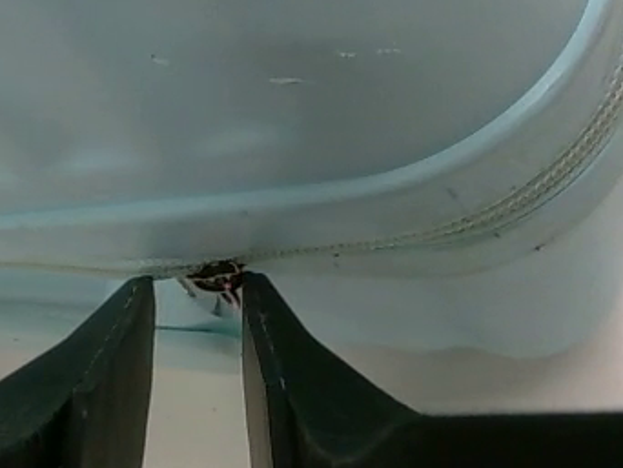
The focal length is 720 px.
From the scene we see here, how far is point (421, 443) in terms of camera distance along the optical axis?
3.4 cm

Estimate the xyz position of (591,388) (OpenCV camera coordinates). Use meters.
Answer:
(0.083, 0.046, 0.228)

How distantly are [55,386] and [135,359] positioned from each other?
0.038m

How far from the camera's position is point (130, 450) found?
0.117m

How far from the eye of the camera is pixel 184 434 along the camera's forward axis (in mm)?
272

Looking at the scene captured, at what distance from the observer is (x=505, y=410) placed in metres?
0.234

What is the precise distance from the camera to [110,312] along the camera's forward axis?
0.119 metres

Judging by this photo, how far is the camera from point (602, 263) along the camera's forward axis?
234 mm

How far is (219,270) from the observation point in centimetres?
15.7

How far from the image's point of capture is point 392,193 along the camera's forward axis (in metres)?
0.122

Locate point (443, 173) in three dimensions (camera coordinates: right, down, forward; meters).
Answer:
(0.021, -0.010, 0.117)

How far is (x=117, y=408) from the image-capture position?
0.339ft

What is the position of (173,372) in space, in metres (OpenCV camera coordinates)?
(-0.055, 0.055, 0.285)
